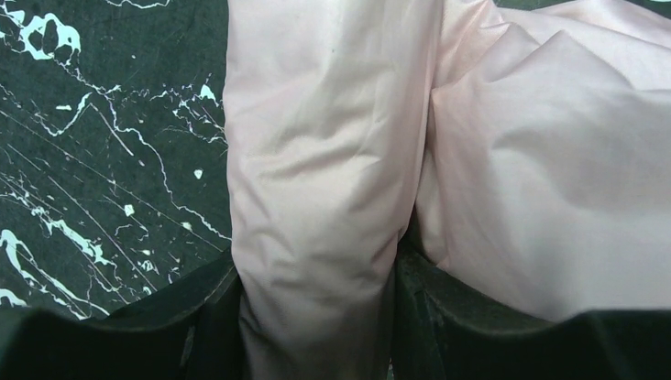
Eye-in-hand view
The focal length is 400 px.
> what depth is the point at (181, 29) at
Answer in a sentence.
The image puts the point at (181, 29) at a depth of 17.3 cm.
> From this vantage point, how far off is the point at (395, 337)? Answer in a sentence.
The point at (395, 337) lies at roughly 11.9 cm from the camera.
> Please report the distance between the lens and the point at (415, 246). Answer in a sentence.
The range from the camera to the point at (415, 246) is 12.2 cm.
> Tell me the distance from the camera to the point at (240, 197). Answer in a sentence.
The camera depth at the point at (240, 197) is 9.8 cm.
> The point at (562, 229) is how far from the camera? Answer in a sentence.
Looking through the camera, the point at (562, 229) is about 10.5 cm away.
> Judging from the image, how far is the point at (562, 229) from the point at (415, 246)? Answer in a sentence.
The Euclidean distance from the point at (562, 229) to the point at (415, 246) measures 4.0 cm.
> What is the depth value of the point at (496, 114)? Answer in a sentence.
The point at (496, 114) lies at roughly 10.4 cm from the camera.
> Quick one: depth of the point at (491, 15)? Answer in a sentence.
From the viewpoint of this photo, the point at (491, 15) is 10.8 cm away.
